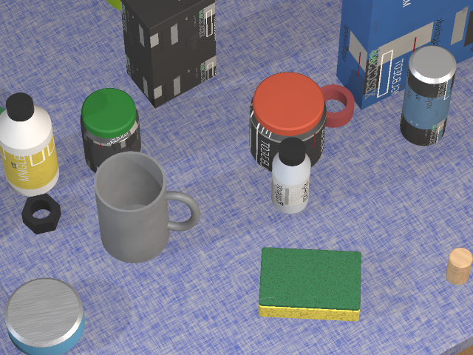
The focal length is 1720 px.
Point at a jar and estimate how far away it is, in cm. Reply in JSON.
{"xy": [287, 117], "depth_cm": 192.3}
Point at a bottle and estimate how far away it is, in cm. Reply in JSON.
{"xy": [290, 176], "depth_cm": 190.3}
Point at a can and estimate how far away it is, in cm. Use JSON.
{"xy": [427, 95], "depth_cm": 192.3}
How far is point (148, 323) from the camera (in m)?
1.891
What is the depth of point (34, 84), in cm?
206.3
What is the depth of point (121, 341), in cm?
187.9
